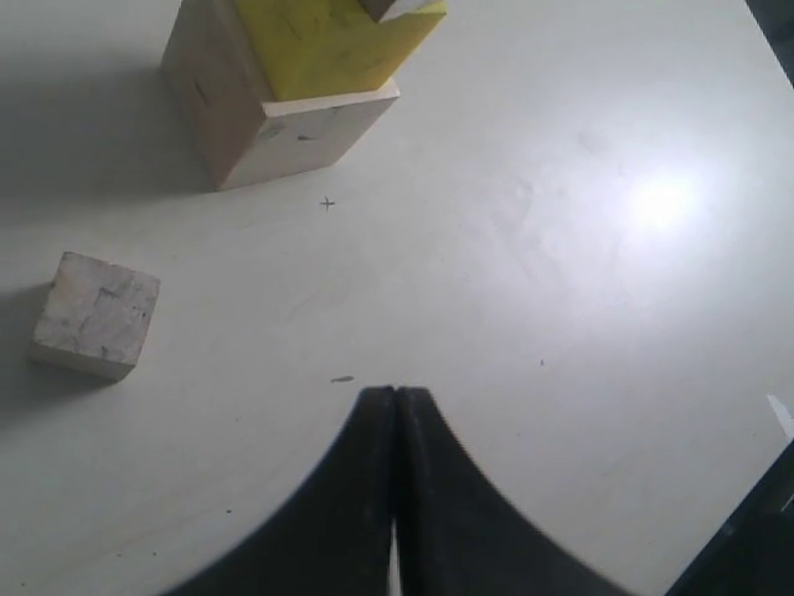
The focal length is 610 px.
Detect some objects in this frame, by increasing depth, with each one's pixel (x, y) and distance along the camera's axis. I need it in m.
- small wooden cube: [96, 317]; 0.244 m
- yellow block: [305, 49]; 0.245 m
- large wooden block: [245, 135]; 0.289 m

